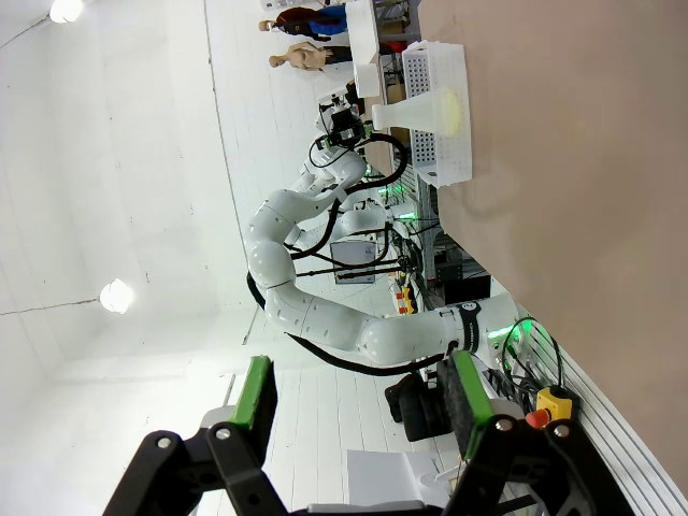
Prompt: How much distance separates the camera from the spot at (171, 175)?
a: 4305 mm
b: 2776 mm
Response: a: 4305 mm

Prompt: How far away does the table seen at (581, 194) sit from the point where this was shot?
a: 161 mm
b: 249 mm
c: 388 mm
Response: c: 388 mm

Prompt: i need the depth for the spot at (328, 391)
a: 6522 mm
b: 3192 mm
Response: b: 3192 mm

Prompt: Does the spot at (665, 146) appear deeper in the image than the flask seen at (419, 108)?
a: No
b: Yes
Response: a: No

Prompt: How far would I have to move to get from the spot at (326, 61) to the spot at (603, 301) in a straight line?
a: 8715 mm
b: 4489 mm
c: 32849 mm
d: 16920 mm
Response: b: 4489 mm

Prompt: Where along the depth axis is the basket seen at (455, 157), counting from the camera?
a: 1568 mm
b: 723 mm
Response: b: 723 mm

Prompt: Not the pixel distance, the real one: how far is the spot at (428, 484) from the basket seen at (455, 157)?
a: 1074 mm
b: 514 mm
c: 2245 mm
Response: a: 1074 mm

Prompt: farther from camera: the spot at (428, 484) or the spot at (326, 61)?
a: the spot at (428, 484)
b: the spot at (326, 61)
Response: b: the spot at (326, 61)

